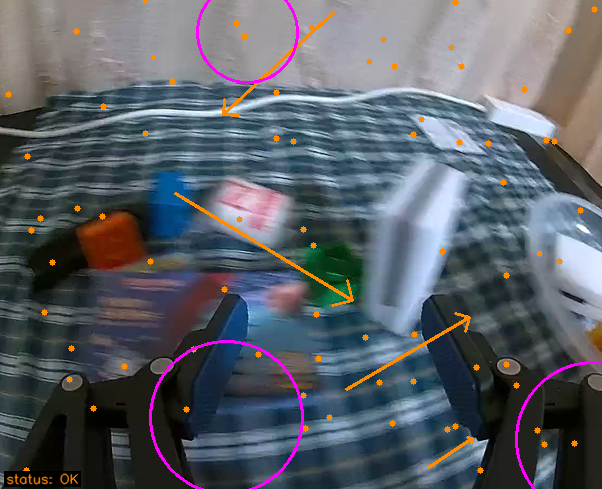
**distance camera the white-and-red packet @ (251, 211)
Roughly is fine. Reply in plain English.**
I'd estimate 20 centimetres.

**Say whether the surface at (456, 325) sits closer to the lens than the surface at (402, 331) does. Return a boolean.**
true

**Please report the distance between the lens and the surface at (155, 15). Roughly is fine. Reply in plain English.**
Estimated at 27 centimetres.

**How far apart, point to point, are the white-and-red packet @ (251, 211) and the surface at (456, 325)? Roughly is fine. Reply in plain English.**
Around 14 centimetres, point to point.

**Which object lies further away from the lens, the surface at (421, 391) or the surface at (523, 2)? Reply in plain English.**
My answer is the surface at (523, 2).

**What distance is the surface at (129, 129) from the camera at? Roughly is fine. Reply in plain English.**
I'd estimate 29 centimetres.

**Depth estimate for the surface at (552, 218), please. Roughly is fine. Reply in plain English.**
Looks like 25 centimetres.

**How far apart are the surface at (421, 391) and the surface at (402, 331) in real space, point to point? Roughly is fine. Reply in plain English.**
About 4 centimetres apart.

